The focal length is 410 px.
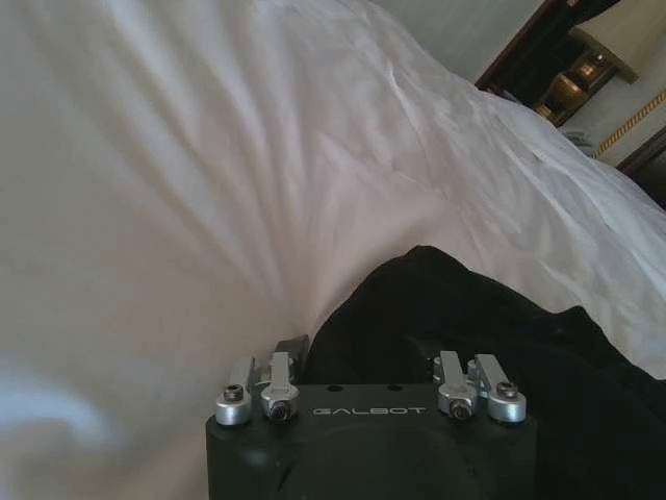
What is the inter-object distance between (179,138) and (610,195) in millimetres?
1010

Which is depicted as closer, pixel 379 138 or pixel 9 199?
pixel 9 199

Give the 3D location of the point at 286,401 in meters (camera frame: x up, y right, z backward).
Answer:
(-0.042, -0.014, -0.119)

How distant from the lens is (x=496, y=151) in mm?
730

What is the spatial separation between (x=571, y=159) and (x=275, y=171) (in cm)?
104.3

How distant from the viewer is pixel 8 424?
91 millimetres

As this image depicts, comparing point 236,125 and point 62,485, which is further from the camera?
point 236,125

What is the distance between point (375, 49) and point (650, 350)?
558 mm

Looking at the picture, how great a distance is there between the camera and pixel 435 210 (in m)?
0.343

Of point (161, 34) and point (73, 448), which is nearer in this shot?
point (73, 448)

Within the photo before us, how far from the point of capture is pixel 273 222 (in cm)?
22.4

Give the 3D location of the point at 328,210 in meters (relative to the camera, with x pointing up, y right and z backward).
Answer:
(0.029, -0.004, -0.262)

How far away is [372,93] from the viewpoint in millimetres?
492

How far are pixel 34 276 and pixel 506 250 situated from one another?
361 millimetres

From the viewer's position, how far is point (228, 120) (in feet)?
0.859

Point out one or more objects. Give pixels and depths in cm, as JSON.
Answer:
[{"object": "shirt", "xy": [489, 333], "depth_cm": 23.7}]

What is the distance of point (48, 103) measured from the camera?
0.549 feet

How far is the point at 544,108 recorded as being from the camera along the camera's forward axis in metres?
2.285
